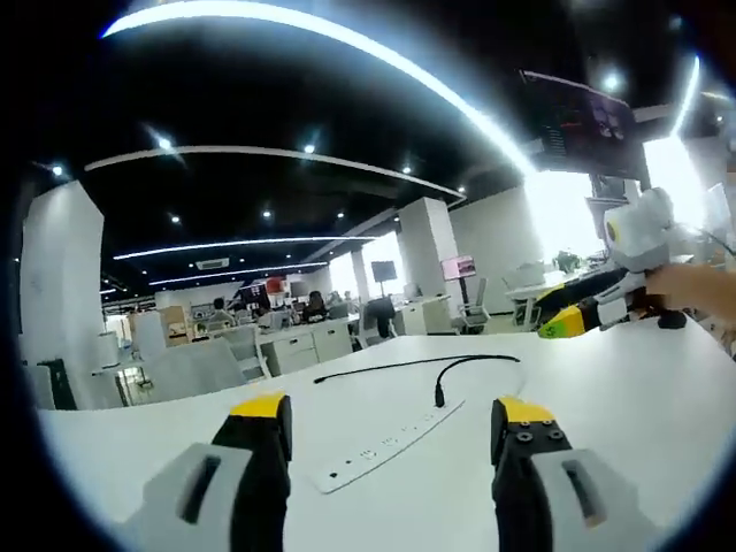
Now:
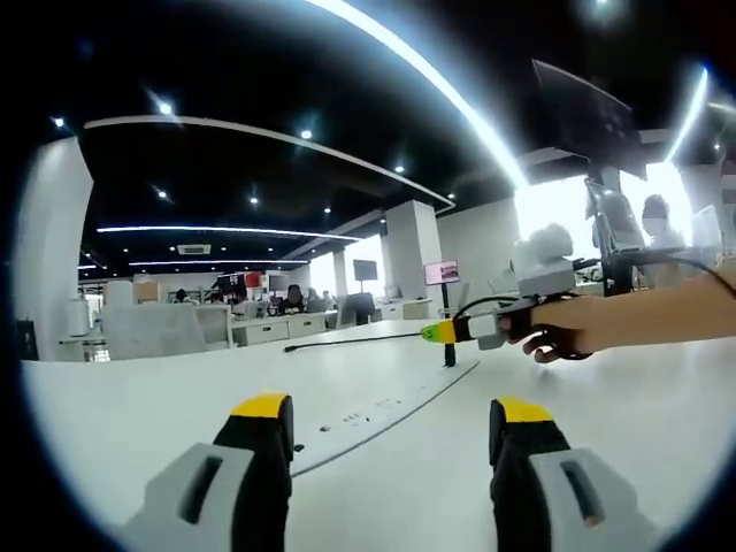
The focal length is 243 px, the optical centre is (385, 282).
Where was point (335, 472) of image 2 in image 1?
[354, 488]
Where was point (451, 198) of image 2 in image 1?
[461, 191]
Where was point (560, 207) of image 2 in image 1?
[567, 193]
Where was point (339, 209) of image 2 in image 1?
[352, 212]
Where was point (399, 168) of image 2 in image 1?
[406, 169]
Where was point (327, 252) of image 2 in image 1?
[345, 252]
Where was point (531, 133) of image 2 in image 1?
[533, 122]
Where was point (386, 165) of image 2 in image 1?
[393, 166]
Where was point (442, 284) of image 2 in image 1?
[459, 279]
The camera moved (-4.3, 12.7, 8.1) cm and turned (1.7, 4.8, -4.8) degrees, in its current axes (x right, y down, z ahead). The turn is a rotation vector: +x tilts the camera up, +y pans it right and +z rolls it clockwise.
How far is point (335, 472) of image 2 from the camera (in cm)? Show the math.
Same point in image 1: (354, 488)
Lens distortion: too large to triangulate
Estimated depth ≈ 12.2 cm
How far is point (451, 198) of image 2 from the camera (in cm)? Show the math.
Same point in image 1: (461, 191)
Lens distortion: too large to triangulate
Estimated depth ≈ 464.5 cm
